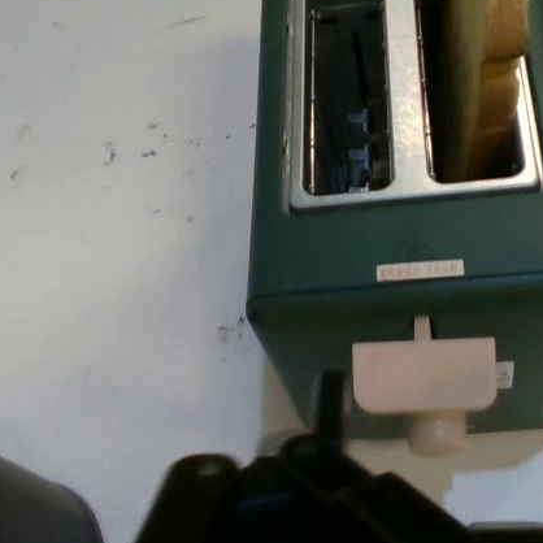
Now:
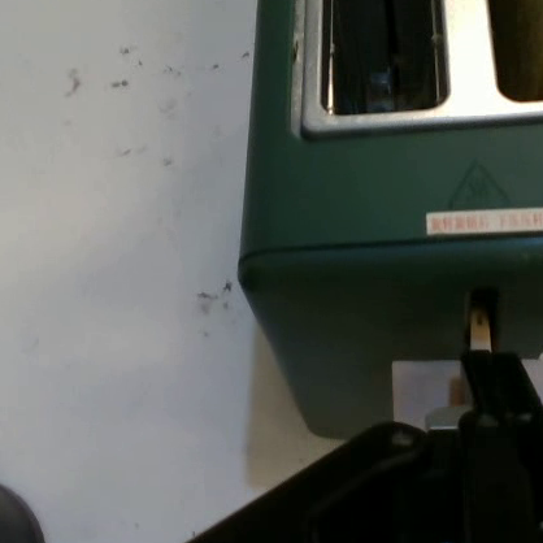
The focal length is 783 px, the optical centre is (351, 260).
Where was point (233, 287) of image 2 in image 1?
[245, 321]
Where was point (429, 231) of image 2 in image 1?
[378, 278]
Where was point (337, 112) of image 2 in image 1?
[315, 191]
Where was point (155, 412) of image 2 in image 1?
[185, 425]
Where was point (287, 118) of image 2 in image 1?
[279, 198]
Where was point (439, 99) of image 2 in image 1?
[389, 180]
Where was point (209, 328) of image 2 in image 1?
[227, 355]
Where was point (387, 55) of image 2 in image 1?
[364, 132]
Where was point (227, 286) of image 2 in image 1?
[241, 320]
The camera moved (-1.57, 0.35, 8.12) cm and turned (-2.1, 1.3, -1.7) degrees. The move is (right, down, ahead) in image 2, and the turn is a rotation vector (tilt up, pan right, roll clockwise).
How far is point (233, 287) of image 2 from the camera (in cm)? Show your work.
Same point in image 1: (245, 321)
Lens distortion: small
With the camera's turn undone = (245, 321) rotated by (2.1, -1.3, 1.7) degrees = (226, 289)
Parallax in x = 226 − 233 = -7 px, too small to triangulate
Estimated depth ≈ 38.0 cm
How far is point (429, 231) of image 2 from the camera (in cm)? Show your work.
Same point in image 1: (378, 278)
Lens distortion: small
With the camera's turn undone = (378, 278) rotated by (2.1, -1.3, 1.7) degrees = (360, 250)
Parallax in x = 360 − 429 = -69 px
Pixels from centre = 360 − 351 = 9 px
Depth = (focal length × move right − pixels from centre × move ahead) / parallax = (783 × (-1.57) − 9 × 8.12) / (-69) = (-1229.31 − 73.08) / (-69) = -1302.39 / (-69) = 18.9 cm
